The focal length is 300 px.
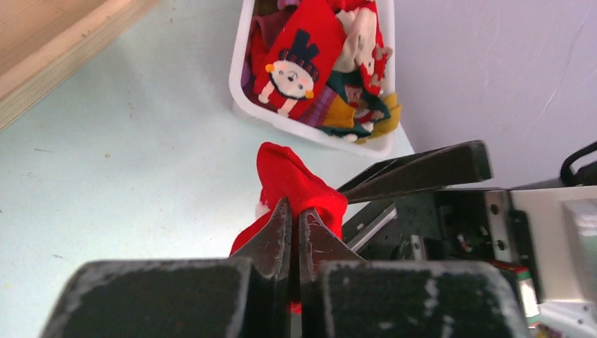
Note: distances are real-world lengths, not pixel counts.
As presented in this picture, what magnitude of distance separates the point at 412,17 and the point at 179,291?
70.0 centimetres

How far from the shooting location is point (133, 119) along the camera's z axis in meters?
0.373

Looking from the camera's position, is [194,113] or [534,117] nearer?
[194,113]

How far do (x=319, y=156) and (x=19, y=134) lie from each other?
1.264 ft

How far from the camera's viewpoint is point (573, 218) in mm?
135

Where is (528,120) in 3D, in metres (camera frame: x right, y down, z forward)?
(0.412, -0.091, 0.541)

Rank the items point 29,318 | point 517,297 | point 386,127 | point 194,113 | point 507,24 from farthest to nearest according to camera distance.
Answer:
point 507,24 > point 386,127 > point 194,113 > point 29,318 > point 517,297

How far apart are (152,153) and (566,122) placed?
64.7 cm

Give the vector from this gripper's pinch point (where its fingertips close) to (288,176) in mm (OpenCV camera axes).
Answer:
(-4, -15, -3)

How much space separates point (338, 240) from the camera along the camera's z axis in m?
0.093

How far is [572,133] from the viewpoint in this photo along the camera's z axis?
504 millimetres

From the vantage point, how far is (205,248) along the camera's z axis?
0.387m

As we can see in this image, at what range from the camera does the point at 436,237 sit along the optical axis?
20.5 cm

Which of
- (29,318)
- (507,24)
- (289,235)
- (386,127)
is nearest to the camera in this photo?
(289,235)

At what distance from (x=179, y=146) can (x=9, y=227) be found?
0.185 meters

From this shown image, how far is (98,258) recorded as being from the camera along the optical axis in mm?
325

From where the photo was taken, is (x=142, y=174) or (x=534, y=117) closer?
(x=142, y=174)

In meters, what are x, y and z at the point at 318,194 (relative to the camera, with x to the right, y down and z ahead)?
(0.008, 0.011, 0.131)

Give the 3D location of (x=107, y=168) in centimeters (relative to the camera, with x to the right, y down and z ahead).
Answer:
(-22.2, -0.2, 34.7)

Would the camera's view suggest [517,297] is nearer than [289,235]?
No

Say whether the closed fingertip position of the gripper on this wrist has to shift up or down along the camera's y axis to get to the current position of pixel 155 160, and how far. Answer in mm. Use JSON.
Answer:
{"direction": "up", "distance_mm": 29}

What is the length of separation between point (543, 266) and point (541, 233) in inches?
0.67

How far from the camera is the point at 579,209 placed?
13.6 centimetres

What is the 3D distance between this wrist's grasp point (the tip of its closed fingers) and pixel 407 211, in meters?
0.118

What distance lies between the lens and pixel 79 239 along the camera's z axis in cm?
32.0

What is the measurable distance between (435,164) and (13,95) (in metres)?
0.366

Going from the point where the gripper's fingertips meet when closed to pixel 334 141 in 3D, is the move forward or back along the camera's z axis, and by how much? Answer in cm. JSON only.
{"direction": "forward", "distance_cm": 24.9}
